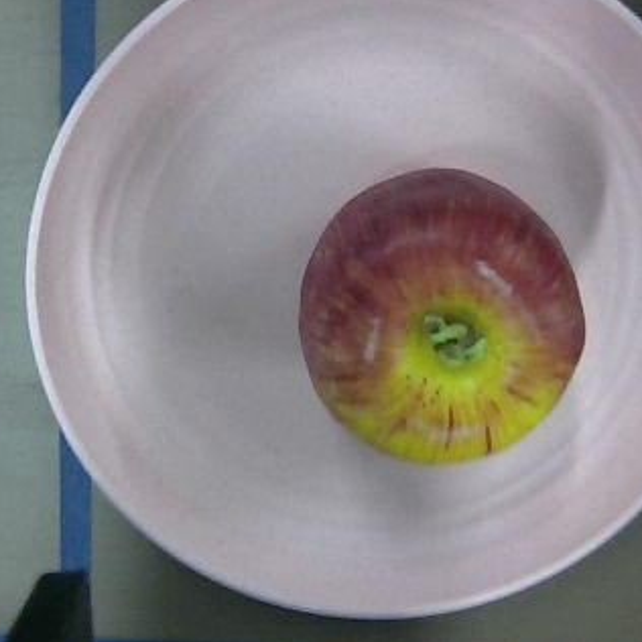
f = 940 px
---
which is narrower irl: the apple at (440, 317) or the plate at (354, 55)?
apple

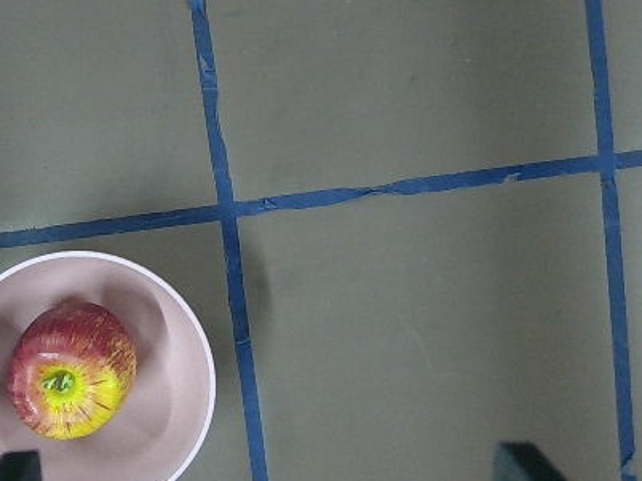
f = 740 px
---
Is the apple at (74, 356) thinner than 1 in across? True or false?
false

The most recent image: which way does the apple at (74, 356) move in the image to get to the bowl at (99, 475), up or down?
down

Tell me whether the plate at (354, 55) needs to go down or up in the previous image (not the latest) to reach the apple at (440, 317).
down

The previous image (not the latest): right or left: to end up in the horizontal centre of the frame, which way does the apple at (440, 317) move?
left

